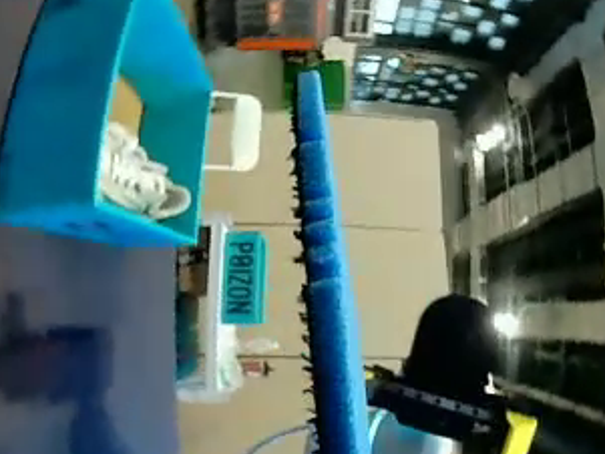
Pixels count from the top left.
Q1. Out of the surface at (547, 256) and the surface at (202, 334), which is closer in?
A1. surface at (202, 334)

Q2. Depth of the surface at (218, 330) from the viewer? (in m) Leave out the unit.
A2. 1.71

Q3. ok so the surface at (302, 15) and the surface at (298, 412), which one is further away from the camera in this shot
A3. surface at (302, 15)

